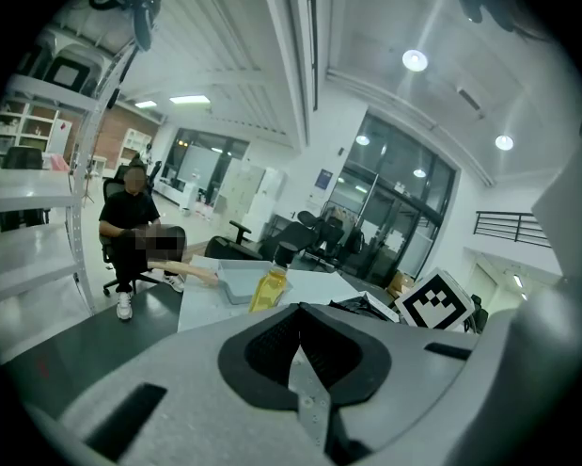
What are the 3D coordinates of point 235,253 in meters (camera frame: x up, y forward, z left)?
(-0.152, 1.006, 0.408)

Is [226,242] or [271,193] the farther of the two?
[271,193]

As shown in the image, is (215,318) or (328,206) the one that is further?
(328,206)

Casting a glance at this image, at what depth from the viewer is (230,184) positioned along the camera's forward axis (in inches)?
120.67

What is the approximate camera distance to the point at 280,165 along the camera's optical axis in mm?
3277

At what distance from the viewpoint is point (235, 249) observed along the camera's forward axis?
833 millimetres

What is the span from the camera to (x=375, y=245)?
11.301 feet

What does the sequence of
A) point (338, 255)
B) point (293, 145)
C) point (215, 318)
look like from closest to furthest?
point (215, 318) → point (293, 145) → point (338, 255)

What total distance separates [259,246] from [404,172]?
4.339 meters

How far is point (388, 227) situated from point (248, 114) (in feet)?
14.669

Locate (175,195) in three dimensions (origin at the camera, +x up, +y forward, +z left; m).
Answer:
(1.204, 3.785, 3.692)

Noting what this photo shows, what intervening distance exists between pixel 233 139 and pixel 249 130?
748 millimetres

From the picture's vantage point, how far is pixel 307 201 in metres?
3.290

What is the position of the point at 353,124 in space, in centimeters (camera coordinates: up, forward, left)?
(280.1, 296.8, -160.0)

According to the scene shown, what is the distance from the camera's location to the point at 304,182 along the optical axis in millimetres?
3257

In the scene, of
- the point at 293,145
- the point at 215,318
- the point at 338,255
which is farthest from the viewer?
the point at 338,255

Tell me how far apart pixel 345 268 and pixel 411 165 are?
11.717 feet

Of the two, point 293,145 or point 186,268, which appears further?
point 293,145

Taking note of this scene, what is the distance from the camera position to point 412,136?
2943 millimetres

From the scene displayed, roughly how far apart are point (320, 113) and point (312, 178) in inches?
72.13

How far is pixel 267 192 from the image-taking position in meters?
3.047

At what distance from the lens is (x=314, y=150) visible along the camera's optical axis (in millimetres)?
3154

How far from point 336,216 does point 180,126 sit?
5967 mm
